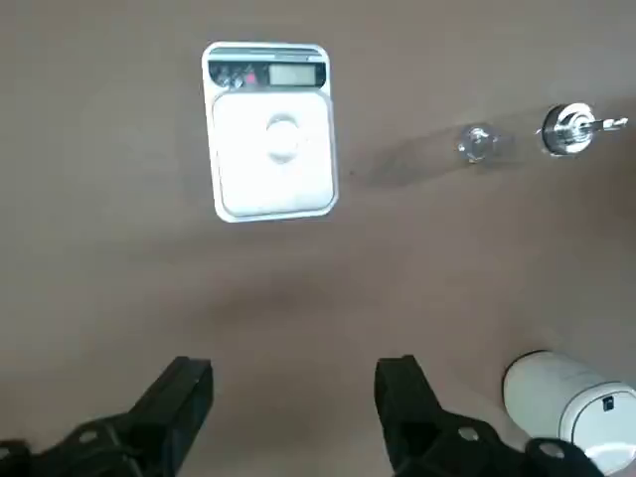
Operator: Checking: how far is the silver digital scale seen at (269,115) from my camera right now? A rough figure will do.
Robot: 45 cm.
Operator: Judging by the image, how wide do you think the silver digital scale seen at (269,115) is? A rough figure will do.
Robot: 15 cm.
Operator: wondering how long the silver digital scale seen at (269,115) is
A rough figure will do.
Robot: 21 cm.
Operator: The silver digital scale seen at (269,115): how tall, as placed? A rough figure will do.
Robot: 3 cm.
